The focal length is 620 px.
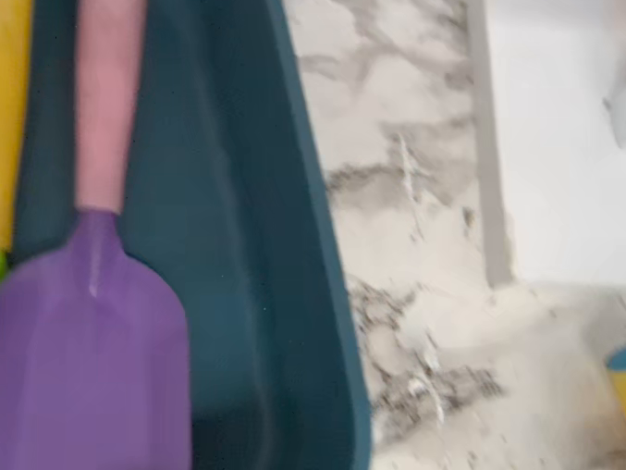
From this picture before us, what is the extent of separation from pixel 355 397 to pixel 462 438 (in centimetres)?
10.2

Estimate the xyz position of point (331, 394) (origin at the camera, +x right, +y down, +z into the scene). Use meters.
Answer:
(0.005, 0.048, 0.196)

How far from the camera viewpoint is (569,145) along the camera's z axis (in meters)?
0.30

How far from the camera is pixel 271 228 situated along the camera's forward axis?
0.23 m

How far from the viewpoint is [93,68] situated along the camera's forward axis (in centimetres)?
22.3

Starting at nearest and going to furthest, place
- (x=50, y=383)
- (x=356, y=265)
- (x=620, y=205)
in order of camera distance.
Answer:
(x=50, y=383)
(x=356, y=265)
(x=620, y=205)

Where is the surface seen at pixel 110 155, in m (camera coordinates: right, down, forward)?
(-0.075, -0.026, 0.223)

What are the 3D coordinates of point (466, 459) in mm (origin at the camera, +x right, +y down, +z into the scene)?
(63, 89, 266)

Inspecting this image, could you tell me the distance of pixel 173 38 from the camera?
0.860ft

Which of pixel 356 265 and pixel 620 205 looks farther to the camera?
pixel 620 205

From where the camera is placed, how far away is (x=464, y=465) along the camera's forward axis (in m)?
0.27

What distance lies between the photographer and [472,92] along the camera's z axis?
0.31 m

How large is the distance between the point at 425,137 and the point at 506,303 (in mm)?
80

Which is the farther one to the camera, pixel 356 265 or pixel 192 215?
pixel 356 265

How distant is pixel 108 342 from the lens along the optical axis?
0.20 metres

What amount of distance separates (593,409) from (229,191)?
0.614 ft

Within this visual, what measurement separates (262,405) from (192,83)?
127 mm

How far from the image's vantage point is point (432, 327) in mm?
276

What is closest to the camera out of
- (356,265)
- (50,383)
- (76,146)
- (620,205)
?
(50,383)

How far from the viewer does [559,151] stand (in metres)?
0.30

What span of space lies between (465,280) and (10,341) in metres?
0.19

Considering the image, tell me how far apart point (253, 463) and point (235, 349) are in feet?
0.14

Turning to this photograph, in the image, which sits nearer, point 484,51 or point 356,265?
point 356,265
